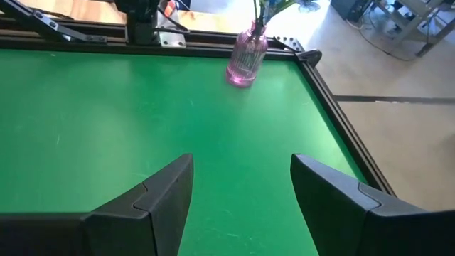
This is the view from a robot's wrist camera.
need to line up on the ribbed pink vase, how much each way
(in mm)
right by 32 / up by 42
I'd like the distance from the camera to the ribbed pink vase. (in mm) Leave out the unit.
412
